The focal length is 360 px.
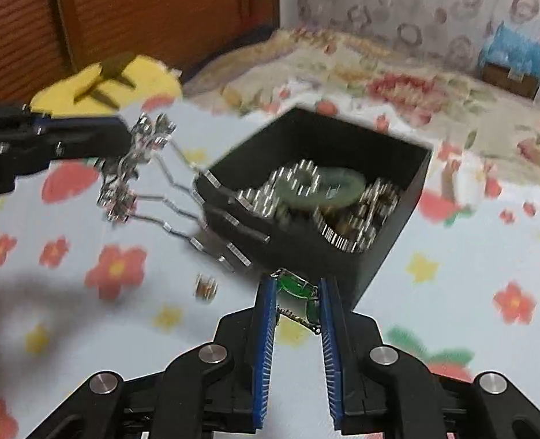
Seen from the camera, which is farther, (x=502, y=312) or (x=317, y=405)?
(x=502, y=312)

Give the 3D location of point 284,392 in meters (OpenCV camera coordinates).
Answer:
(0.007, 0.101, 0.189)

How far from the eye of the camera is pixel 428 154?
239mm

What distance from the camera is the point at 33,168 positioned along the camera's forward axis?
126mm

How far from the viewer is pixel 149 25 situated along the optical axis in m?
0.914

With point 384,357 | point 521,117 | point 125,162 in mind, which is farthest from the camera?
point 521,117

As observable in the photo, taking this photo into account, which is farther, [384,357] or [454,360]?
[454,360]

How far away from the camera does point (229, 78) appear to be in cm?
99.9

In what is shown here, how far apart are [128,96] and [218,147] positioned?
433 millimetres

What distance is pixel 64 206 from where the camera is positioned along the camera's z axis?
1.056 feet

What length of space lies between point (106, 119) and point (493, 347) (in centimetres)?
26.6

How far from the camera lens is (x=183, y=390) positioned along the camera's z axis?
0.225ft

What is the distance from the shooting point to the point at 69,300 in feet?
0.793

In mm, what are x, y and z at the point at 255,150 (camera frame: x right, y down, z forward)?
(-12, -55, 282)

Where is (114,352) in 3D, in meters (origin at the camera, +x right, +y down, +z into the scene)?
(-0.106, 0.090, 0.212)

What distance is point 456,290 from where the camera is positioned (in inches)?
8.73

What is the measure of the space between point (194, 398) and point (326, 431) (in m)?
0.138

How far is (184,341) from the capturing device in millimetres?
217

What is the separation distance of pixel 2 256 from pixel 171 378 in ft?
1.049

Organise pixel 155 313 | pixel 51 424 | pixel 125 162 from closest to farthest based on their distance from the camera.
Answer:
pixel 51 424
pixel 125 162
pixel 155 313

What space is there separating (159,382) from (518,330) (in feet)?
0.749
